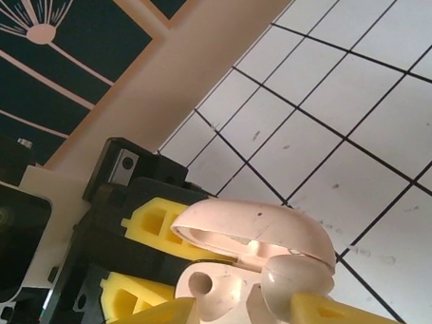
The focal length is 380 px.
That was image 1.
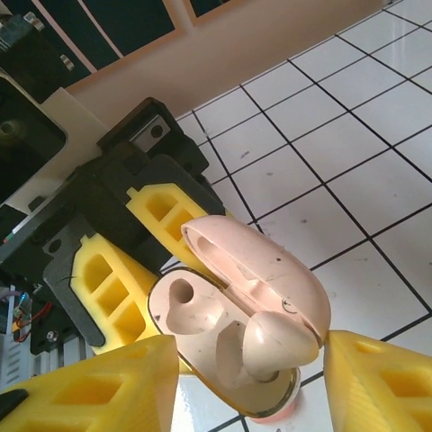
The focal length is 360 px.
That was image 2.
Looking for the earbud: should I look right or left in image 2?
right
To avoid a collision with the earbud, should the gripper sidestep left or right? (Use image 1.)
left
